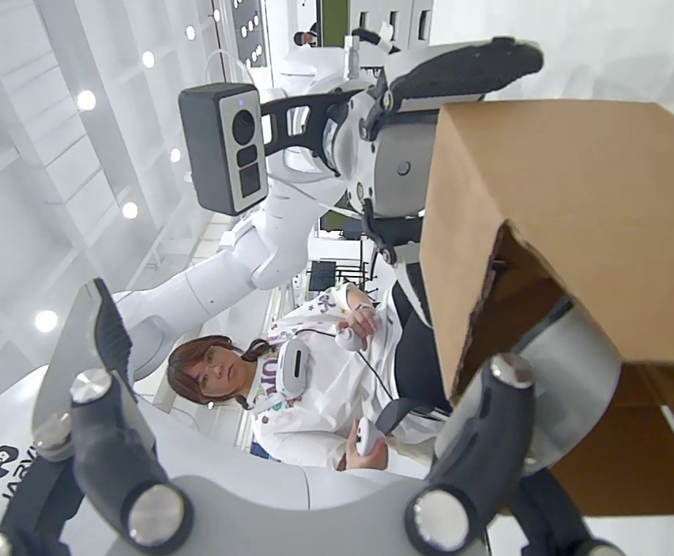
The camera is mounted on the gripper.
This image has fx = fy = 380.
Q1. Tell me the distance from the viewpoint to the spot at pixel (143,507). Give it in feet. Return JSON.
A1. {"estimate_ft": 0.2}

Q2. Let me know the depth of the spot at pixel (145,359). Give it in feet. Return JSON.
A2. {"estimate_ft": 1.9}

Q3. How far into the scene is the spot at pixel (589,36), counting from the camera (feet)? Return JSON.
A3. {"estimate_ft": 0.6}

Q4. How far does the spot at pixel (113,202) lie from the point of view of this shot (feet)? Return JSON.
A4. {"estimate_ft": 16.3}

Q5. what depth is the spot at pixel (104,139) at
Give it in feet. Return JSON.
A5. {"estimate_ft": 15.7}

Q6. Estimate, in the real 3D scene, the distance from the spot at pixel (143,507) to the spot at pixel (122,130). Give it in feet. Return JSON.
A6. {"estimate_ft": 19.3}

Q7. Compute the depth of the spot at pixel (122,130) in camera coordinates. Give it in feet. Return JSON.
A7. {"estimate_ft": 15.6}

